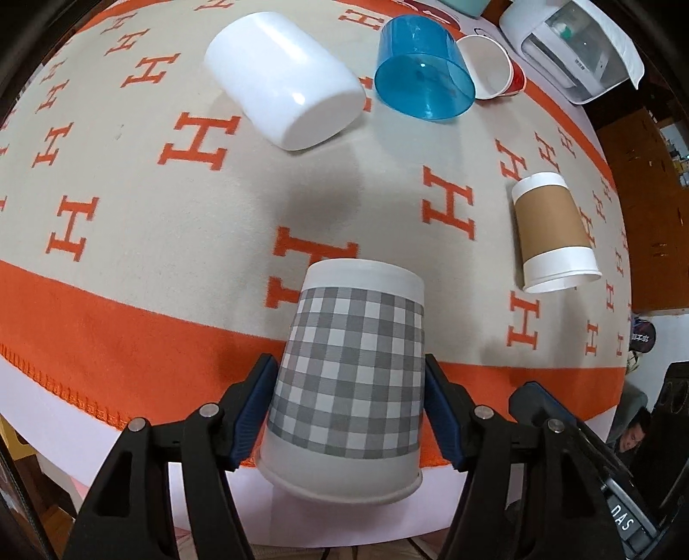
From the camera's point of view, how much farther is the spot at <485, 328> than the fuzzy woven cloth seen at <151, 267>? Use cm.
Just about 5.0 cm.
I want to know how far the spot at <334, 223> is from the camera. Use cm.
14.5 cm.
Check: the spot at <505, 240> nearer than 10 cm to camera?
Nope
What's the 3D distance the spot at <505, 240> to the fuzzy woven cloth seen at <151, 267>? Use cm.
They're about 24.4 cm apart.
Let me check the distance from the spot at <405, 479> to the spot at <350, 252>. Use cm.
Straight line: 11.5 cm.
Camera distance of the spot at <350, 252>? Use cm.
It's roughly 14.6 cm from the lens.
